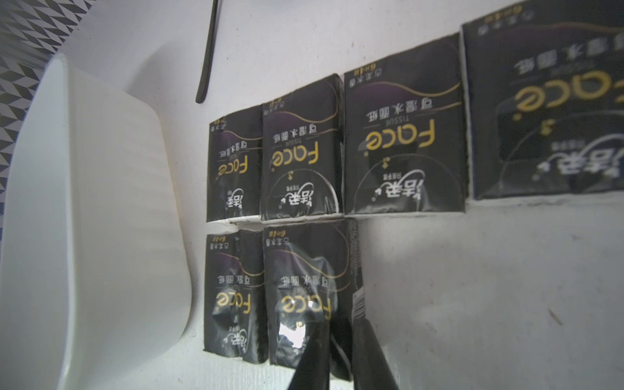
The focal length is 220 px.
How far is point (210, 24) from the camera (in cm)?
18.4
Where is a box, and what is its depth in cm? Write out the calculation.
Location: (404, 94)
Edge pixels: (401, 52), (406, 213)
Size in the image = sqrt((406 - 401)**2 + (213 - 52)**2) = 161 px
Physical size ~ 5.9 cm
Distance from the camera = focal length * physical size / size in the image = 220 * 5.9 / 161 = 8.1 cm
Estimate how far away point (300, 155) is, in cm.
10.2
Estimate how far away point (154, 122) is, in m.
0.19
